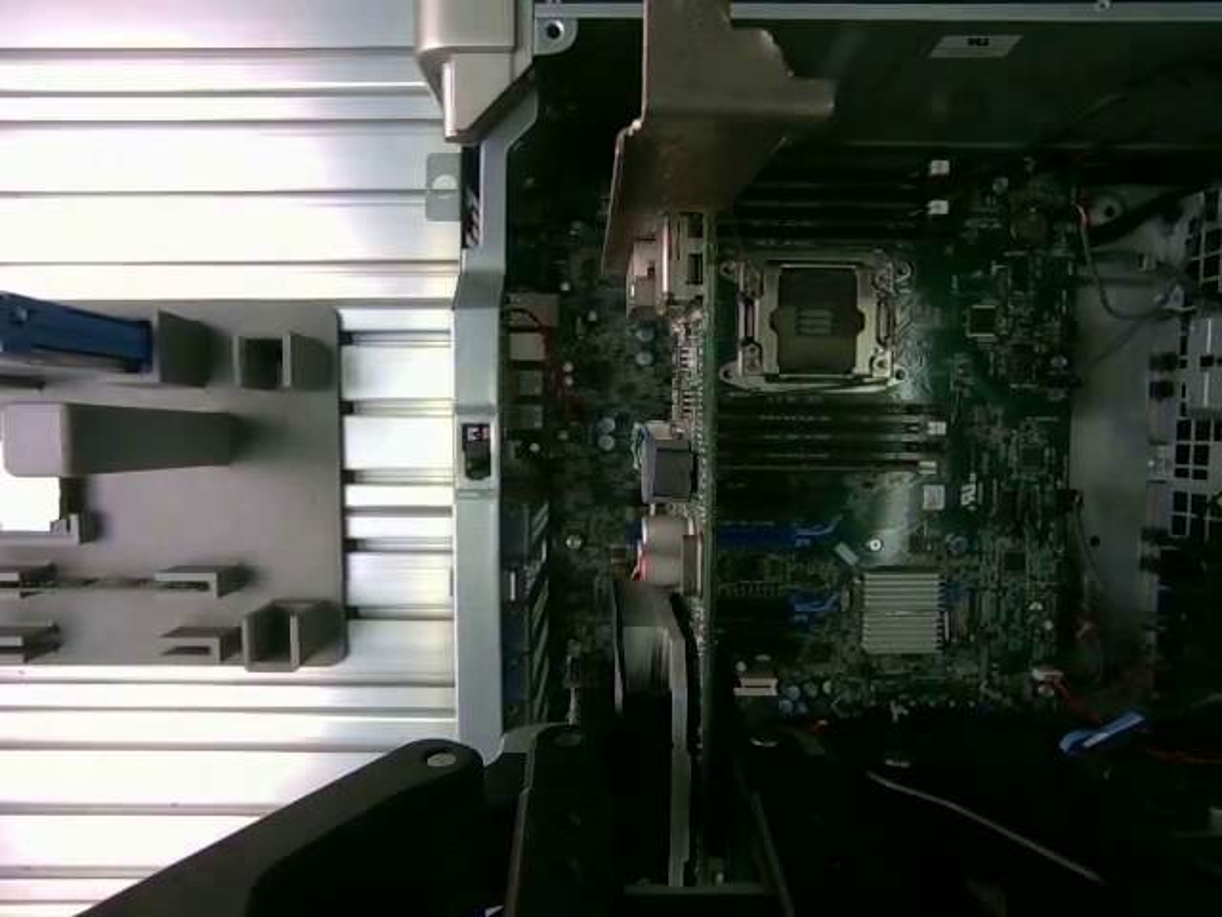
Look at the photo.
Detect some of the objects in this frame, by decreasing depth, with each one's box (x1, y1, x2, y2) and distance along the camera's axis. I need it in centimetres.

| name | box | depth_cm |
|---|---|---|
| blue plastic part | [716, 516, 842, 550] | 41.1 |
| silver heatsink | [861, 569, 943, 655] | 41.1 |
| green computer motherboard | [506, 176, 1077, 716] | 40.7 |
| blue plastic part | [789, 592, 840, 621] | 40.6 |
| cpu socket | [722, 252, 895, 390] | 40.4 |
| blue plastic part | [1060, 713, 1148, 755] | 32.3 |
| blue plastic part | [0, 292, 153, 371] | 31.0 |

